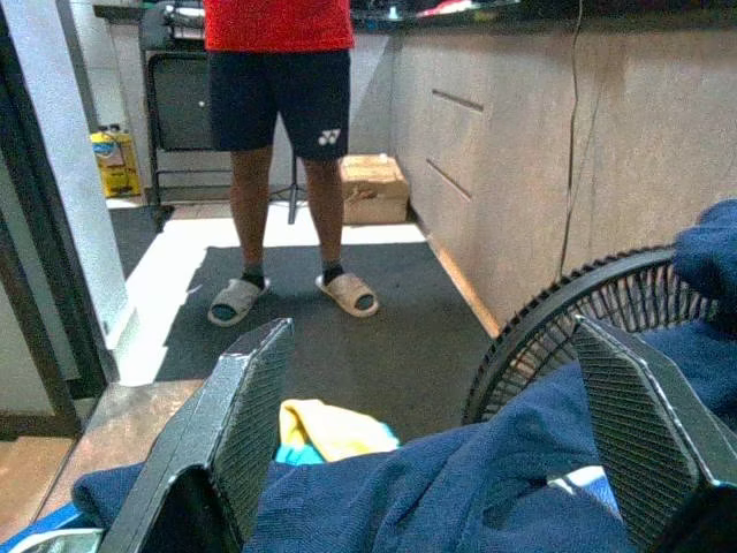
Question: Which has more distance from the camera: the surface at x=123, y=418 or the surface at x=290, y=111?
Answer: Probably the surface at x=290, y=111.

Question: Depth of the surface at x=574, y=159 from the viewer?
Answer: Around 911 millimetres.

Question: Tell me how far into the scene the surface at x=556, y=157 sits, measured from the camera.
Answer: Roughly 966 millimetres from the viewpoint.

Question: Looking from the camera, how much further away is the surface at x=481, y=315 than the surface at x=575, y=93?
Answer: 453 millimetres farther.

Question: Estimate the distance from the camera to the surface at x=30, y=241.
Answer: Close to 851 millimetres.

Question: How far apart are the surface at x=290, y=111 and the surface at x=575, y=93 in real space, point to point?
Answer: Straight line: 640 millimetres.

